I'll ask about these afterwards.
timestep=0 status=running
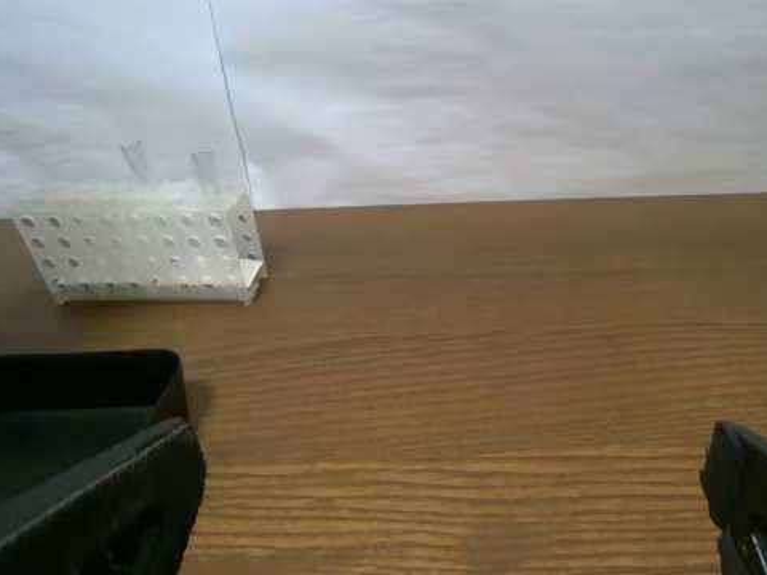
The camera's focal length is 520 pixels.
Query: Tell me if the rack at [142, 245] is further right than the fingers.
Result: No.
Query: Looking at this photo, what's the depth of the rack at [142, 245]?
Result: 16.9 inches.
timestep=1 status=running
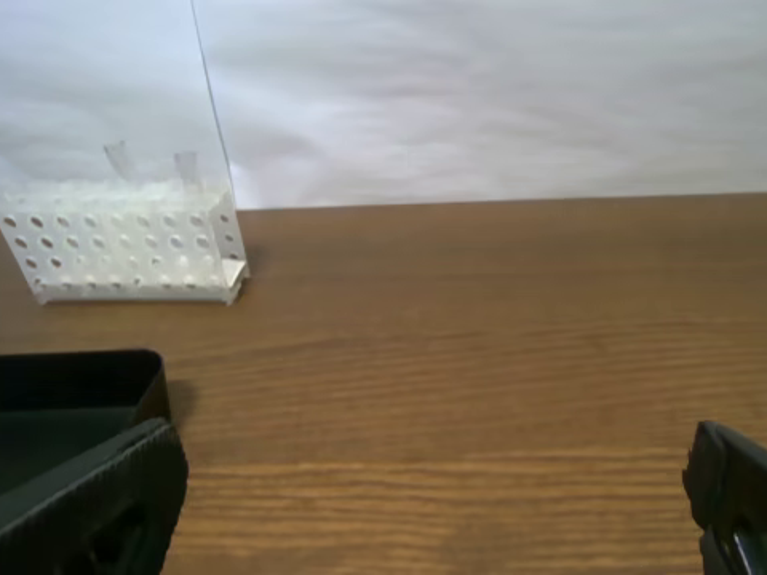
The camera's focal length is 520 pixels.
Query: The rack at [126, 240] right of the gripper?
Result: No.
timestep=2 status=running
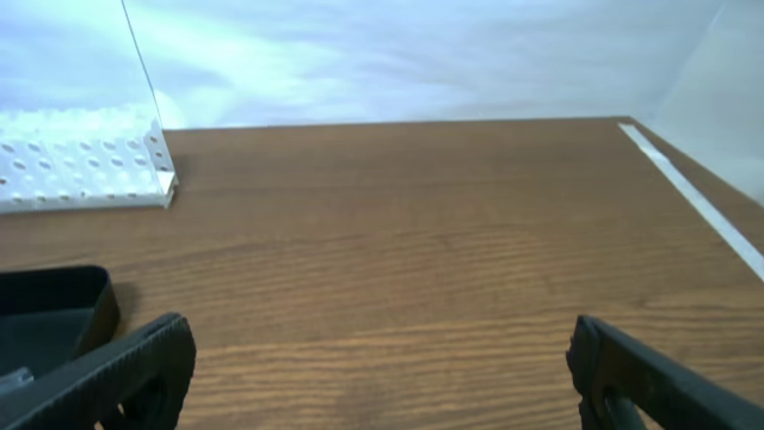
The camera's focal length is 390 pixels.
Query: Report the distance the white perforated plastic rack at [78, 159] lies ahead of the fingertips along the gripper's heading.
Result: 10.4 inches.
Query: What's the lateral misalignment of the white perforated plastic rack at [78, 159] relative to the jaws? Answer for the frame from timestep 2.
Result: Left 12.5 inches.
